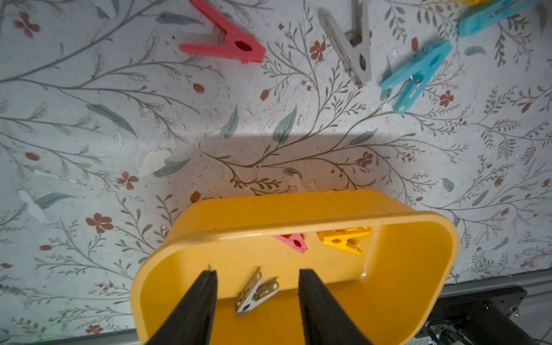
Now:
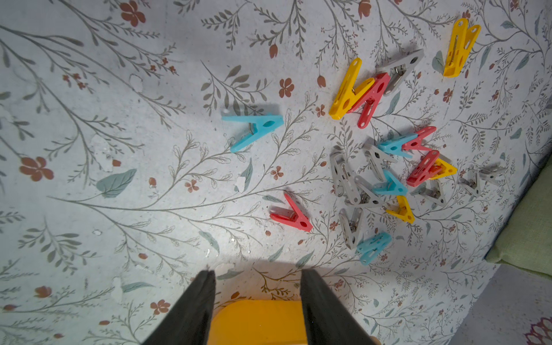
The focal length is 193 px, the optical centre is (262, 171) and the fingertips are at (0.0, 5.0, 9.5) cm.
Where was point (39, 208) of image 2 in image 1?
out of view
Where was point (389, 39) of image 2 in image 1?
out of view
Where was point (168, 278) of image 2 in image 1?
[86, 183]
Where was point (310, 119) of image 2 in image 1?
out of view
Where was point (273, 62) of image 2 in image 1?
out of view
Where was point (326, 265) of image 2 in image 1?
[329, 130]
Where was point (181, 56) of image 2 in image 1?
out of view
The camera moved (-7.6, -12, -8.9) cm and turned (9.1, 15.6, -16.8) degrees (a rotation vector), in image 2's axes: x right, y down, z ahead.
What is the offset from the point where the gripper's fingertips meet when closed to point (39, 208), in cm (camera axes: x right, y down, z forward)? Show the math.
Match in image 1: out of view, so can't triangulate
Depth by eye ≈ 14.3 cm
Right of the camera ≈ -16.6 cm
Down from the camera ≈ 2.6 cm
From the fingertips = (right, down, depth) − fingertips = (-16.6, 2.6, 14.3) − (0.0, 5.0, 9.5) = (-16.6, -2.4, 4.8) cm
If I closed now, would that point be between the fingertips? no
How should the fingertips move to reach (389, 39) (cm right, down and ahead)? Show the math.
Match in image 1: out of view, so can't triangulate
Depth by eye ≈ 20.6 cm
Right of the camera ≈ 13.6 cm
Down from the camera ≈ -13.2 cm
From the fingertips = (right, down, depth) − fingertips = (13.6, -13.2, 20.6) − (0.0, 5.0, 9.5) = (13.6, -18.2, 11.1) cm
If I closed now, would that point be between the fingertips? no
